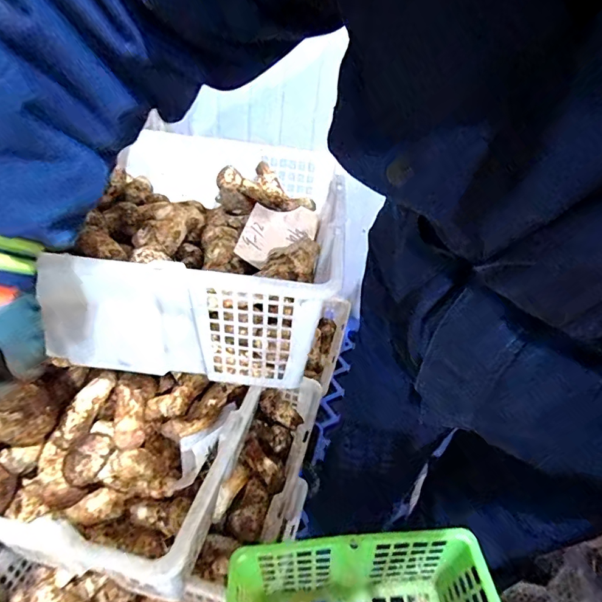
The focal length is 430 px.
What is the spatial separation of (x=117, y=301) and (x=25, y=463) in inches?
9.13

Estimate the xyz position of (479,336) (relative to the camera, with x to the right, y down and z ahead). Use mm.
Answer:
(137, 27, 325)

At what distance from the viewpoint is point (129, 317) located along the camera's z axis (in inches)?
17.18

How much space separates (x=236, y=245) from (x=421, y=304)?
0.227 meters

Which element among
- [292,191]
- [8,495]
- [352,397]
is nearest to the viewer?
[8,495]

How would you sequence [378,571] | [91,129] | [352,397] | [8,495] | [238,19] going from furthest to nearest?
[352,397], [8,495], [378,571], [91,129], [238,19]

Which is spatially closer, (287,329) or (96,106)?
(96,106)

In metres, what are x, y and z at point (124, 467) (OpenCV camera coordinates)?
(-0.184, 0.173, 0.445)

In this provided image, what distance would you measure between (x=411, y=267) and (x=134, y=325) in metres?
0.281

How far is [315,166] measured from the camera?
25.42 inches

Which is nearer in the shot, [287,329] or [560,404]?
[560,404]

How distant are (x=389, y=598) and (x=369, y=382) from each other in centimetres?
24.4

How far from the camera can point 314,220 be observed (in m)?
0.583

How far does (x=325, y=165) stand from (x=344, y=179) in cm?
9.1

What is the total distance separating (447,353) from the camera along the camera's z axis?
1.148 feet

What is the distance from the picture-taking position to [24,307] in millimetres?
311

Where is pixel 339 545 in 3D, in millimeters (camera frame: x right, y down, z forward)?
(33, 210, 362)

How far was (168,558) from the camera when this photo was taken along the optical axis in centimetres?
34.6

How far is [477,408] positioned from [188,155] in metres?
0.550

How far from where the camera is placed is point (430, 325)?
0.356 meters

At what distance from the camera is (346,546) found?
14.15 inches

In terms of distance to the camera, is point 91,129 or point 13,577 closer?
point 91,129

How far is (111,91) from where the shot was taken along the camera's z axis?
0.935 feet
